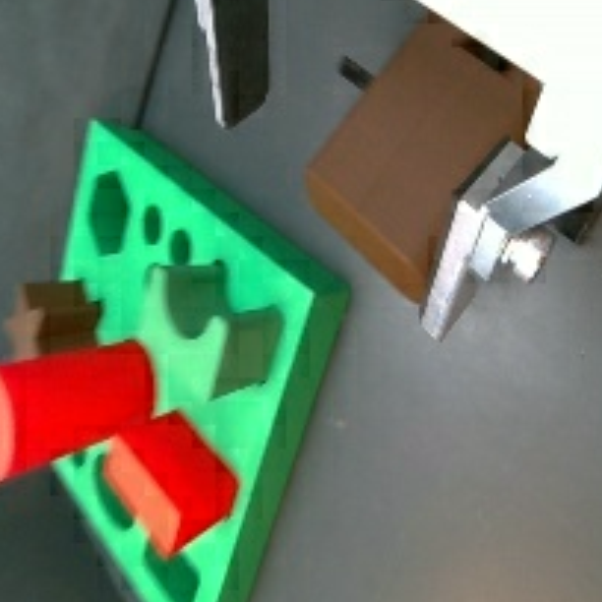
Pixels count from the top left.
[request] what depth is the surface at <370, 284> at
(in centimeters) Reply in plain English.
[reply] The distance between the lens and the surface at <370, 284> is 29.8 cm.
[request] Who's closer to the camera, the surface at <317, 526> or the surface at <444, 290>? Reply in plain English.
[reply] For the surface at <317, 526> versus the surface at <444, 290>, closer to the camera is the surface at <444, 290>.
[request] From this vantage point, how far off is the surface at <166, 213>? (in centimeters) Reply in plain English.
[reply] The z-distance from the camera to the surface at <166, 213> is 32.4 cm.
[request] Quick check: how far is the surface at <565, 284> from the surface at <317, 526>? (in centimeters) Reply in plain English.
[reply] The straight-line distance between the surface at <565, 284> and the surface at <317, 526> is 19.9 cm.
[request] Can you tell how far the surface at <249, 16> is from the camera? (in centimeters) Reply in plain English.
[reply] Looking through the camera, the surface at <249, 16> is about 15.3 cm away.
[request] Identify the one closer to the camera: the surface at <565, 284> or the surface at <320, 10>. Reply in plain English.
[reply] Between the surface at <565, 284> and the surface at <320, 10>, the one closer to the camera is the surface at <565, 284>.
